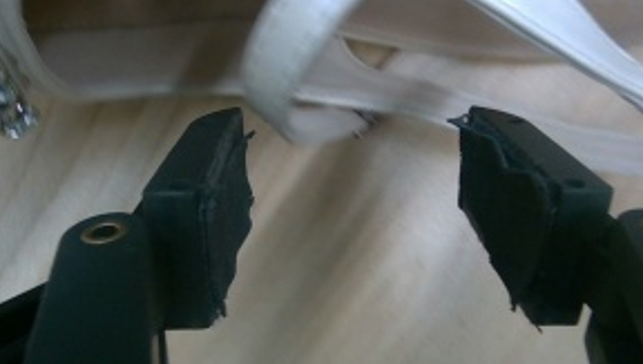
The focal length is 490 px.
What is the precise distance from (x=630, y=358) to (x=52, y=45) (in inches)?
5.67

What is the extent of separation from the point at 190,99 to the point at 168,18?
0.022 metres

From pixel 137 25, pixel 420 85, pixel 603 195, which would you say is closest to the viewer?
pixel 603 195

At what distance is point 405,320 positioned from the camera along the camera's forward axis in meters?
0.145

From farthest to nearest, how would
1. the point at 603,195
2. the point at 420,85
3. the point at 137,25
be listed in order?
the point at 420,85, the point at 137,25, the point at 603,195

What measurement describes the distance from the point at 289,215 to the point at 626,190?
4.14 inches

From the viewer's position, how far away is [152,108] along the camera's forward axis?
5.44 inches

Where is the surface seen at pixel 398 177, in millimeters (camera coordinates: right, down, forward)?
(23, -1, 144)

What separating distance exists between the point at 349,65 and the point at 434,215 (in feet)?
0.167

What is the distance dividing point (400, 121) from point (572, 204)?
0.242 ft

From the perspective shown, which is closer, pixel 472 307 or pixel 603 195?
pixel 603 195

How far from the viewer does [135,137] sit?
0.138 metres

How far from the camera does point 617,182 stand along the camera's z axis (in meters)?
0.150

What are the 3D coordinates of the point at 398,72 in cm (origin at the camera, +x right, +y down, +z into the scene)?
(2.3, -3.3, 14.4)

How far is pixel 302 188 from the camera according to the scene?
14.2 centimetres

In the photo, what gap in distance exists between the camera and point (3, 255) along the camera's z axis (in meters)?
0.135

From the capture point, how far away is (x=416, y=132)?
145 mm

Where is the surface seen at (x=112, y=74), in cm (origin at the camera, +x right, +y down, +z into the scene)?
(-5.5, -2.8, 12.7)

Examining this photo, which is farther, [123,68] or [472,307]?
[472,307]

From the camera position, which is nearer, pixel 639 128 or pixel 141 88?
pixel 141 88

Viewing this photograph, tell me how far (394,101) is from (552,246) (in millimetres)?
75

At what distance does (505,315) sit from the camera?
147mm

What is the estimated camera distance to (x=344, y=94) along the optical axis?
0.453 feet
